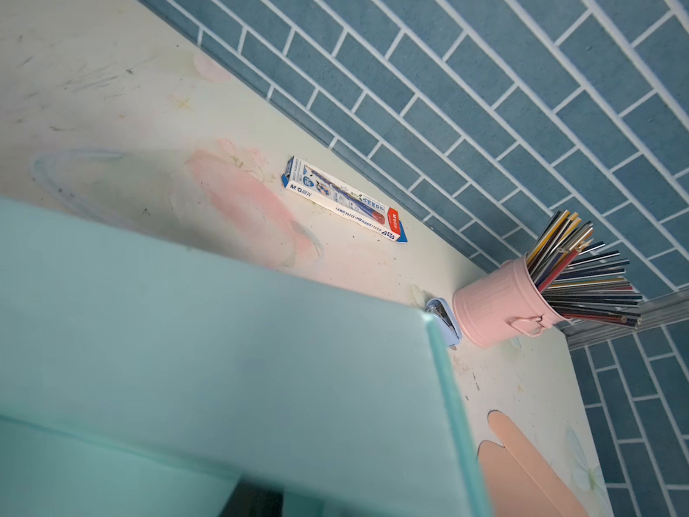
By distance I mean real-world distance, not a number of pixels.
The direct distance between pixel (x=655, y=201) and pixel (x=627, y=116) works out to 146 millimeters.
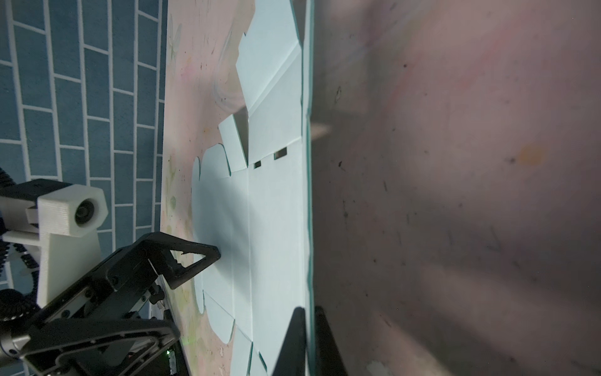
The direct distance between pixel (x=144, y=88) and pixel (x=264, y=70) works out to 500 millimeters.
